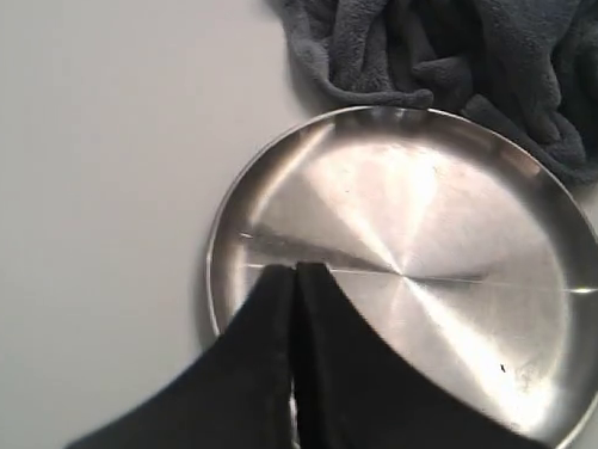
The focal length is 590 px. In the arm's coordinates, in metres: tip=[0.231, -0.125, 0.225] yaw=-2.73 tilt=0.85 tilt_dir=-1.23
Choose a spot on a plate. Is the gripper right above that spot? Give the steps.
Plate: pixel (506, 274)
Where the gripper would land: (256, 434)
Gap right in the picture ≈ 0.163 m
Gap up in the picture ≈ 0.098 m
Picture right, in the arm's axes = (cos(yaw), sin(yaw)) = (cos(-2.73), sin(-2.73)) = (-0.916, -0.400)
Picture up, in the arm's axes = (-sin(yaw), cos(yaw)) = (0.400, -0.916)
Move = gap right · picture right + gap up · picture up = 0.163 · (-0.916, -0.400) + 0.098 · (0.400, -0.916) = (-0.110, -0.155) m
Target = tip + move = (0.231, -0.125) + (-0.110, -0.155) = (0.121, -0.280) m
Length of the move = √((-0.110)² + (-0.155)²) = 0.190 m
Lined up (within 0.02 m)? 0.190 ≥ 0.02, so no
